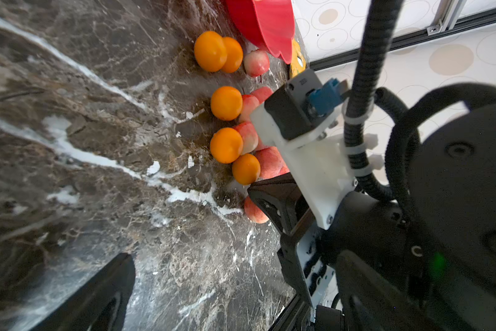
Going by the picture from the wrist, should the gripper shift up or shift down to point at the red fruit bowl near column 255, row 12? Up
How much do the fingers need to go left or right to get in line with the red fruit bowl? Right by 2.4 cm
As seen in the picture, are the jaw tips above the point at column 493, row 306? Yes
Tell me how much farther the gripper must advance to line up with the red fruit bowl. Around 18.8 cm
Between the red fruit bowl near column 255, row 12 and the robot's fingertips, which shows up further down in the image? The robot's fingertips
